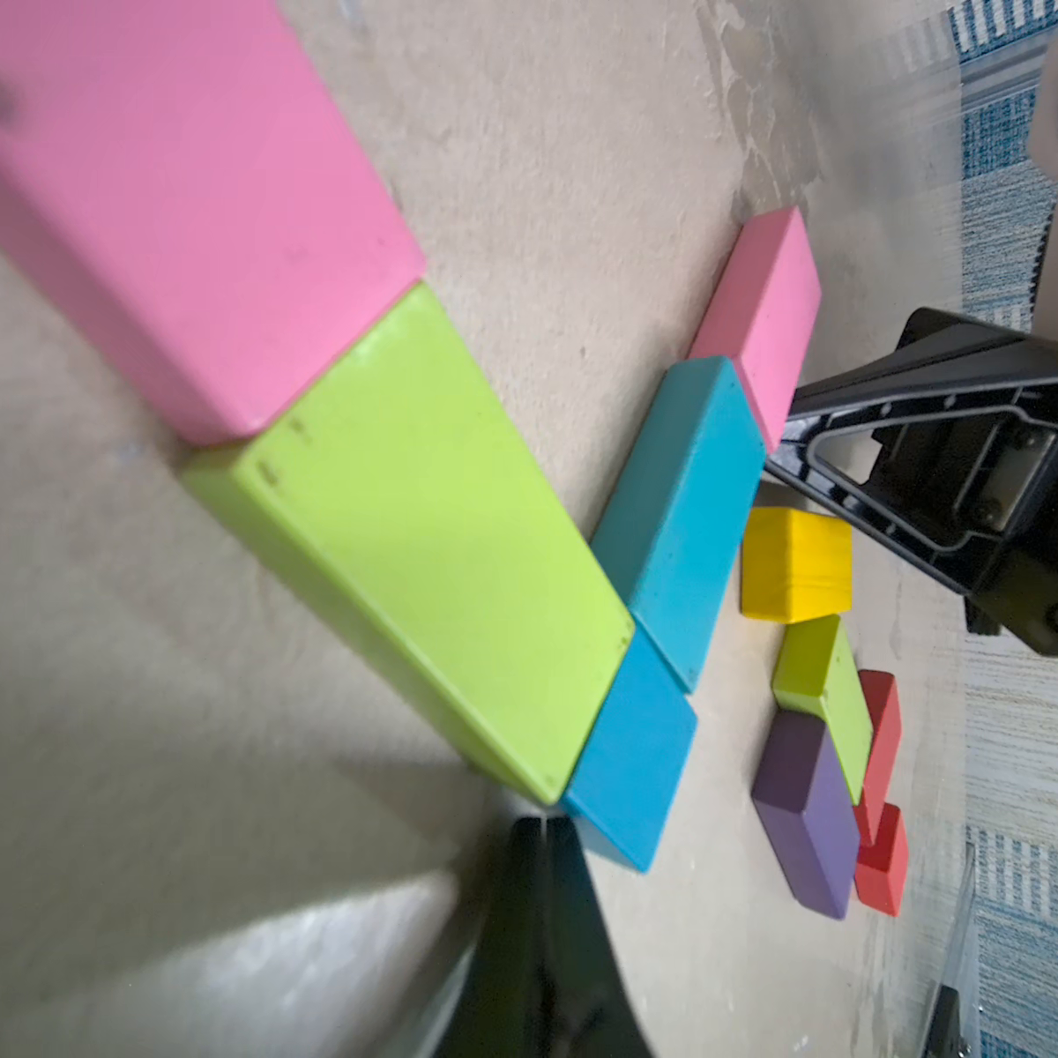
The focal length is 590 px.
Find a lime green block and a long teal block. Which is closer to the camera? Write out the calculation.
Lime green block: pixel (391, 501), depth ~ 5.9 cm
Long teal block: pixel (674, 523), depth ~ 9.5 cm
Compare the depths: 5.9 < 9.5
Closer: lime green block
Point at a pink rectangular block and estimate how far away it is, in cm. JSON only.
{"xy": [132, 134], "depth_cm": 4.3}
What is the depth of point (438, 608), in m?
0.062
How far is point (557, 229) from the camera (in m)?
0.096
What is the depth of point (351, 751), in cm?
6.7
